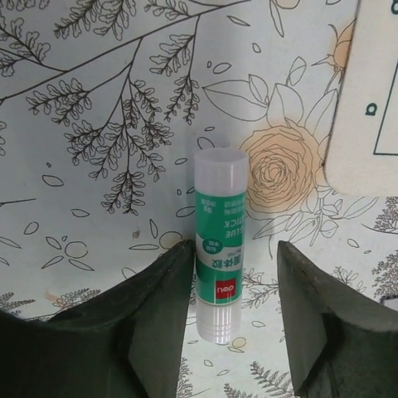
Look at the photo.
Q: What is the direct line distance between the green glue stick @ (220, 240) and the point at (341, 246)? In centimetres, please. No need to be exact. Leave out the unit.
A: 7
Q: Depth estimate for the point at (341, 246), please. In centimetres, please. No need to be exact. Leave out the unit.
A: 17
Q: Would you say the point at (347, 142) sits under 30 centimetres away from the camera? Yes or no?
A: yes
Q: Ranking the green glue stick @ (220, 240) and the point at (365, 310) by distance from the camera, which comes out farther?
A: green glue stick @ (220, 240)
